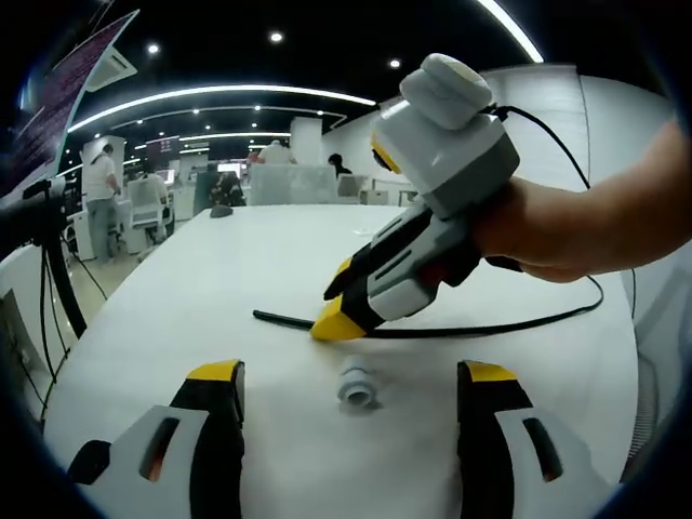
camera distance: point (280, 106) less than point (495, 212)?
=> No.
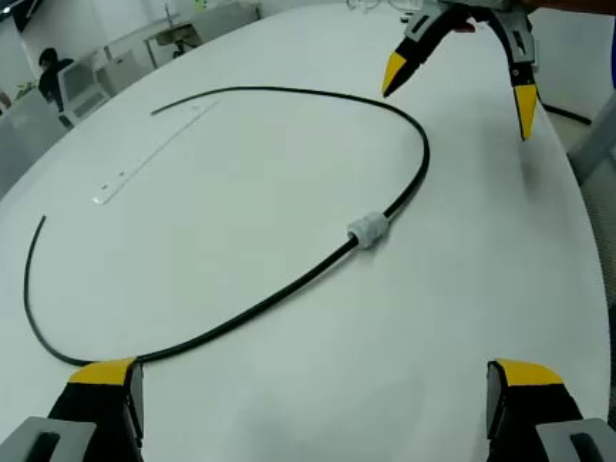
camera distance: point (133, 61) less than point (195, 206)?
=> No.
